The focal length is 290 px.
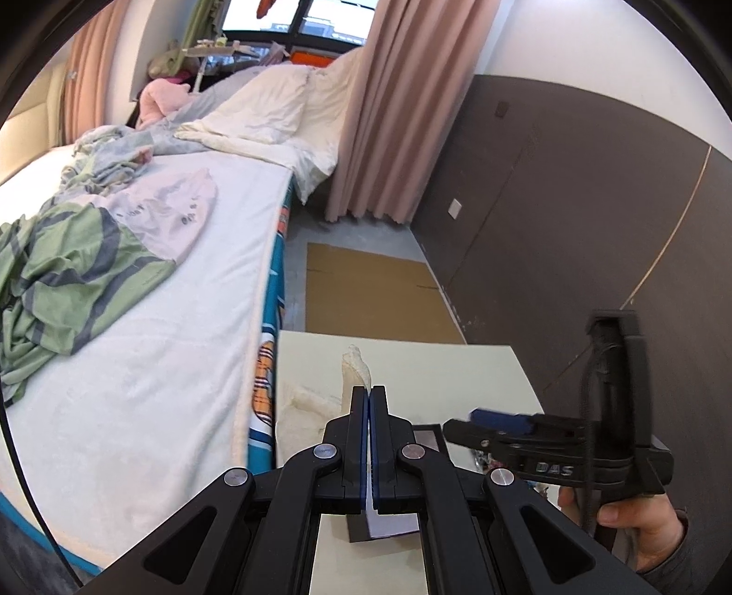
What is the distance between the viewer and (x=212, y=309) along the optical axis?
377 mm

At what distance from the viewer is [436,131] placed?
143.2cm

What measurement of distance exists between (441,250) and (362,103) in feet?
2.967

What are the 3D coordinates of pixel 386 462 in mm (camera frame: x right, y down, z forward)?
(6, 47, 73)

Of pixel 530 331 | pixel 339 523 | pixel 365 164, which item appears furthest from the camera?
pixel 365 164

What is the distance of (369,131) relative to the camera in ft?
4.425

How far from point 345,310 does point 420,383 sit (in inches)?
30.26

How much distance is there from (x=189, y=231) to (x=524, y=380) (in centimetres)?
71.3

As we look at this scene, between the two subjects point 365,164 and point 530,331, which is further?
point 365,164

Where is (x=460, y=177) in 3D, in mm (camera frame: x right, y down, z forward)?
(514, -662, 1415)

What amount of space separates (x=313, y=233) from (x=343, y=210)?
0.256 metres

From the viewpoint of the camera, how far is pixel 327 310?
1.124m

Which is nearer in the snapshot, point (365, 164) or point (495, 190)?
point (495, 190)

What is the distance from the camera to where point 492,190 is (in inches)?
45.73

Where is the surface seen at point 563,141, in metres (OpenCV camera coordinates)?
(0.723, -0.596, 0.752)

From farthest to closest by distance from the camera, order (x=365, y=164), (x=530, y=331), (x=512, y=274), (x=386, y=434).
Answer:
1. (x=365, y=164)
2. (x=512, y=274)
3. (x=530, y=331)
4. (x=386, y=434)

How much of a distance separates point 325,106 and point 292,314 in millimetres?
1202

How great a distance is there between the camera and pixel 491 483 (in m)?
0.058

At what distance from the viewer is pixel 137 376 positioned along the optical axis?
257 millimetres

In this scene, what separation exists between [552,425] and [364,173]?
159.8 cm

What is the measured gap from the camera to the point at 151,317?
32.4 centimetres

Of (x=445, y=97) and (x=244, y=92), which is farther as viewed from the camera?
(x=445, y=97)

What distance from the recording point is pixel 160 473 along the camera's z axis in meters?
0.190
